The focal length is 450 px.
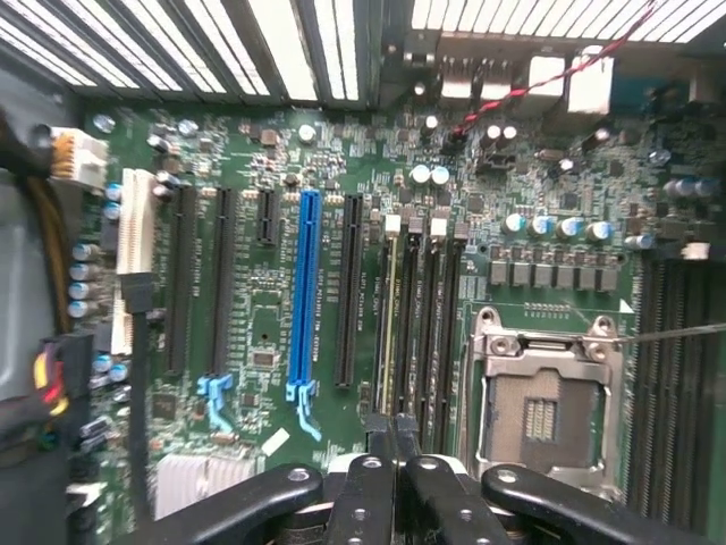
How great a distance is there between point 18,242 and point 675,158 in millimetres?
307

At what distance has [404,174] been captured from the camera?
0.711ft

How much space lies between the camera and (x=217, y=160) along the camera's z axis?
8.59 inches

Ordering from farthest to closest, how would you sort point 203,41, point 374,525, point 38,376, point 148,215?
1. point 148,215
2. point 38,376
3. point 203,41
4. point 374,525

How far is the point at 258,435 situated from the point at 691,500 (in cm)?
21.0

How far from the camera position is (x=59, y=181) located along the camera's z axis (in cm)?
20.0

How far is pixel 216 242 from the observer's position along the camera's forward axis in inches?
8.43

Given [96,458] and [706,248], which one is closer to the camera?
[706,248]

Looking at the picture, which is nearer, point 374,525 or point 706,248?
point 374,525

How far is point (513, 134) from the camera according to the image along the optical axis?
20.4cm

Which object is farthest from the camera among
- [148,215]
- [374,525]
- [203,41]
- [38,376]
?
[148,215]

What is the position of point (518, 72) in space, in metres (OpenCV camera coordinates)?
(0.070, -0.092, 0.198)

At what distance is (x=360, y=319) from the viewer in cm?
21.6

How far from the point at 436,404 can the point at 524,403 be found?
0.042 metres

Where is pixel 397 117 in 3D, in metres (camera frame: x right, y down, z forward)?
(0.017, -0.078, 0.217)

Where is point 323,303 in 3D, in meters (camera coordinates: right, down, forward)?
(-0.018, 0.012, 0.217)

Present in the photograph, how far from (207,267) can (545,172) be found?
0.171m

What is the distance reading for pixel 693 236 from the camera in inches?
8.34

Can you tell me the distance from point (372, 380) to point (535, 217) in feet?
0.366

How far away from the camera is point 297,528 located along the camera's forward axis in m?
0.093

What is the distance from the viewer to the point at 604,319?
21.4 centimetres

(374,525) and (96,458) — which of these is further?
(96,458)

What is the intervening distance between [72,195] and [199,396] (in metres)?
0.114
